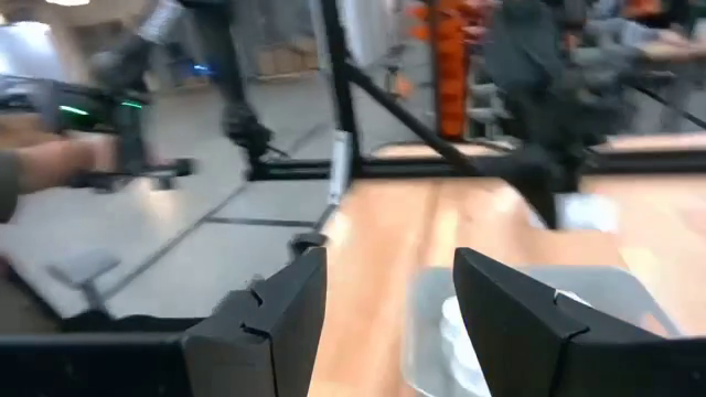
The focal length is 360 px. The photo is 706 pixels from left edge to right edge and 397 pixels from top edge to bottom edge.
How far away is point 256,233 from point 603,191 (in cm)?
209.5

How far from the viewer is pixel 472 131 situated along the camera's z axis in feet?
8.810

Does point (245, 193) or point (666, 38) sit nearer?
point (666, 38)

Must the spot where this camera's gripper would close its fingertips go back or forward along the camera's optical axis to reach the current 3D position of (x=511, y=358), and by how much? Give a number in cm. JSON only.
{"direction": "back", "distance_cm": 3.5}

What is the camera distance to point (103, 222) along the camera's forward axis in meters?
2.892

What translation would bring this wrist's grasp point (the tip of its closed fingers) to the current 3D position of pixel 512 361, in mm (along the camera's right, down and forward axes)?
(22, 15, -35)

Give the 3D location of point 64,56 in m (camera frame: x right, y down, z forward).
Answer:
(-3.910, -1.943, 4.787)

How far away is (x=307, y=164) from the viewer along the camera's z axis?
2.748ft

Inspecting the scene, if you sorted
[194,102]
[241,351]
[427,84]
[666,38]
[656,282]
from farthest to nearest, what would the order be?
[194,102]
[427,84]
[666,38]
[656,282]
[241,351]

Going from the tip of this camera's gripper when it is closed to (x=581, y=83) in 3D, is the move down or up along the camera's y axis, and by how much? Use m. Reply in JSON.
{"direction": "up", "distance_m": 0.125}

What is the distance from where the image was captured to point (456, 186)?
671 mm

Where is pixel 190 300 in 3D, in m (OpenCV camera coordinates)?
(-0.847, 0.518, 1.844)

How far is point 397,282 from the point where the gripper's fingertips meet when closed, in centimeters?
36.6

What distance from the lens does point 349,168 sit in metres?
0.742

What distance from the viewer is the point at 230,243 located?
2.306 meters

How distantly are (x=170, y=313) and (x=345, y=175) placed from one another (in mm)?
1509

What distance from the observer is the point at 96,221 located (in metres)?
2.933

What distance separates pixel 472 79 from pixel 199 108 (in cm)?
427.0

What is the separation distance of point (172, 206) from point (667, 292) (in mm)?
3173

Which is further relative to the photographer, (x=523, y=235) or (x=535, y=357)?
(x=523, y=235)

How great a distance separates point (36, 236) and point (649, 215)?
3.791m

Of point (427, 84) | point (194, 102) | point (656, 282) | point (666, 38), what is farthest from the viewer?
point (194, 102)

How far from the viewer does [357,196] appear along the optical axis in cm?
69.8

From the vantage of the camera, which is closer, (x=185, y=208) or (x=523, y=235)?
(x=523, y=235)

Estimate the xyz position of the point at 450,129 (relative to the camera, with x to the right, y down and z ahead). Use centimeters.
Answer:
(77.8, -57.2, 288.1)

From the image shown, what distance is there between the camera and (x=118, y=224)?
2.827 meters

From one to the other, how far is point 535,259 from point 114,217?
3.342 meters
